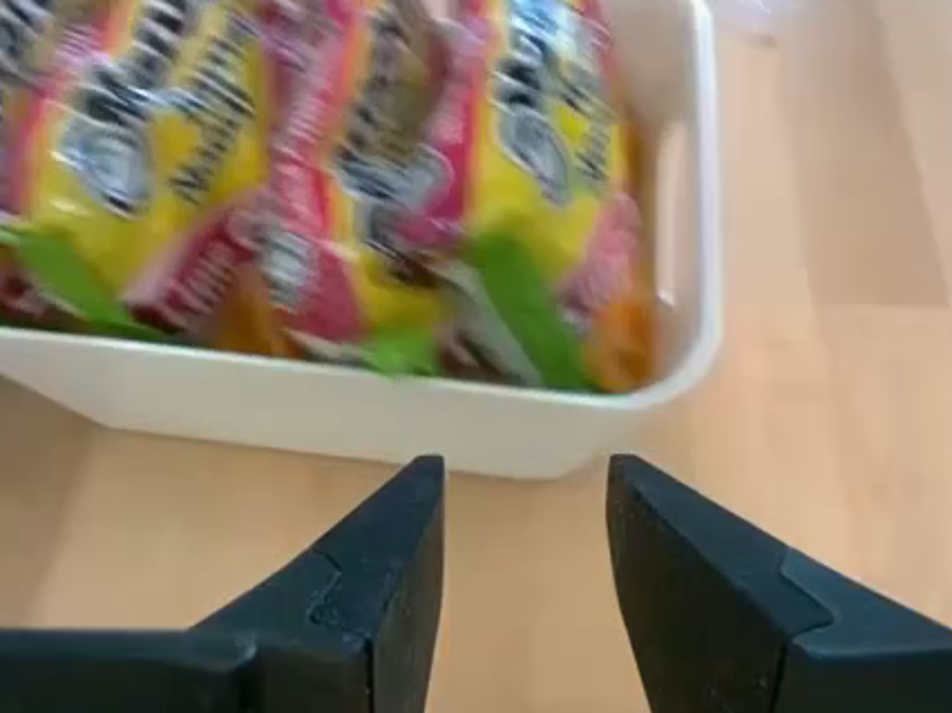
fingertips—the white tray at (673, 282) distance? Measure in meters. Roughly 0.096 m
